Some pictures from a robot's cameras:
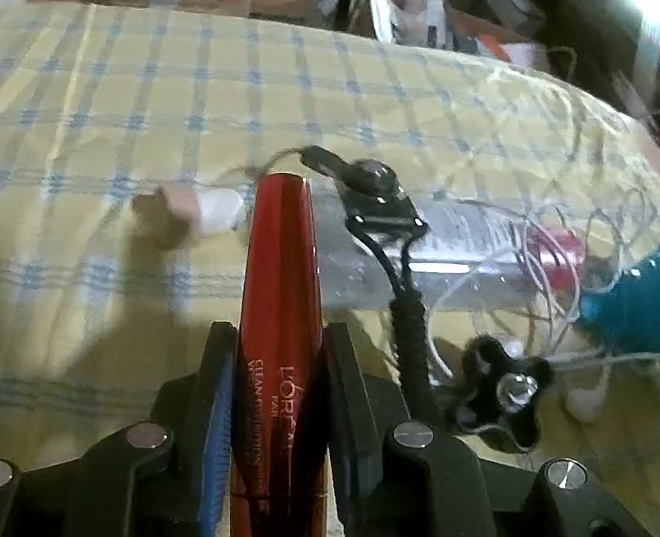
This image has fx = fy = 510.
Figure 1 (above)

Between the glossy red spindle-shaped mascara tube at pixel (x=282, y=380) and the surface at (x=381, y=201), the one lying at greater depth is the surface at (x=381, y=201).
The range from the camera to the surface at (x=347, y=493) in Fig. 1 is 3 inches.
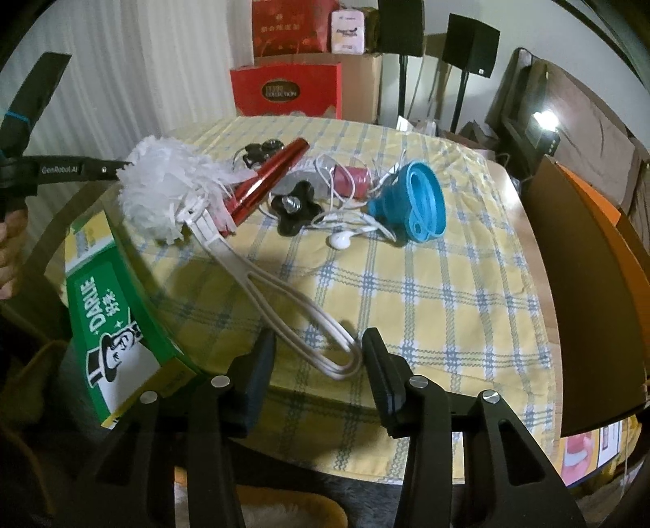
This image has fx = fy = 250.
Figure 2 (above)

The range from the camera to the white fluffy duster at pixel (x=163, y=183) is 6 inches.
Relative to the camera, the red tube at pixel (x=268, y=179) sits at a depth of 7 inches.
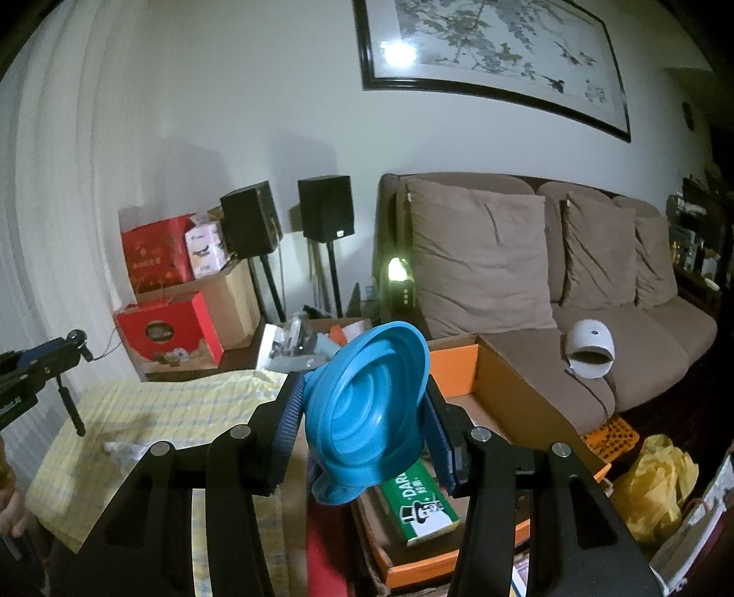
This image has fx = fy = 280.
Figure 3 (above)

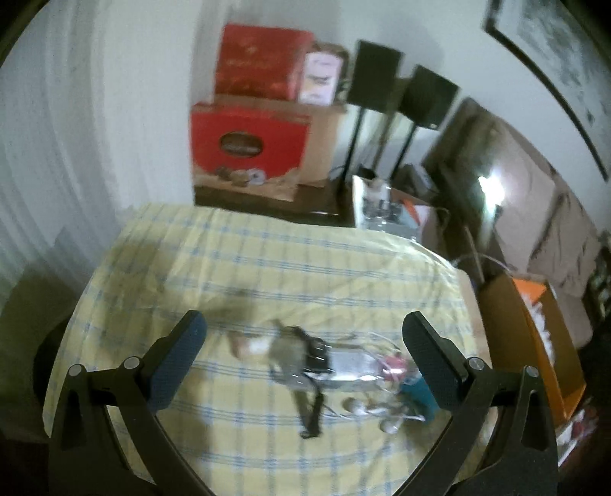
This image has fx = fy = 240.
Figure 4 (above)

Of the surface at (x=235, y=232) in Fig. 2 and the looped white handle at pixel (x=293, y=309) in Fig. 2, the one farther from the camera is the surface at (x=235, y=232) in Fig. 2.
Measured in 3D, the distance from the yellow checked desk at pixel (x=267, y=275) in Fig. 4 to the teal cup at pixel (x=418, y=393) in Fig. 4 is 9 inches.
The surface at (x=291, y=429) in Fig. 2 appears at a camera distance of 4 inches.
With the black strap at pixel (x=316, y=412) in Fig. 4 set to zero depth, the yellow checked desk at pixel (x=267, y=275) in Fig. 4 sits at 4 inches.
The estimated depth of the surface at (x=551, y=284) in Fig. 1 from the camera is 8 inches.
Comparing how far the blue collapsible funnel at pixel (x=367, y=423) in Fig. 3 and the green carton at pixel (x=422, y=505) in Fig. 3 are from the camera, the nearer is the blue collapsible funnel.
